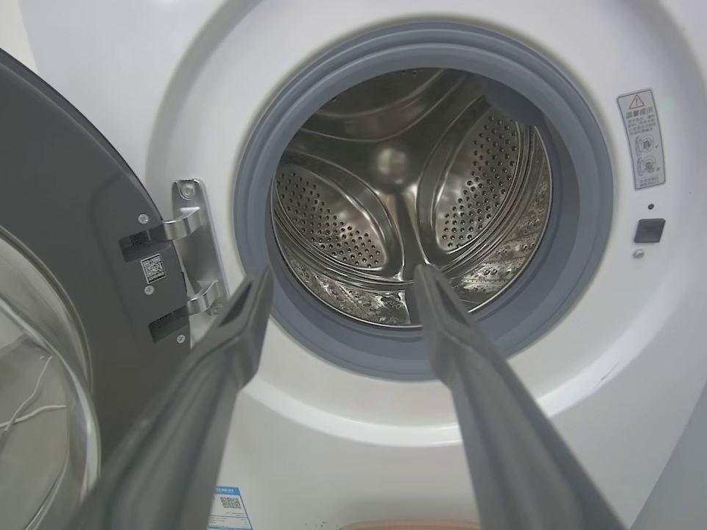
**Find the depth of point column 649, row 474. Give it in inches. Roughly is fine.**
17 in.

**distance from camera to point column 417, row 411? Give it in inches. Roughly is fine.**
17 in.

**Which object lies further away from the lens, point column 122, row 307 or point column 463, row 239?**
Point column 463, row 239.

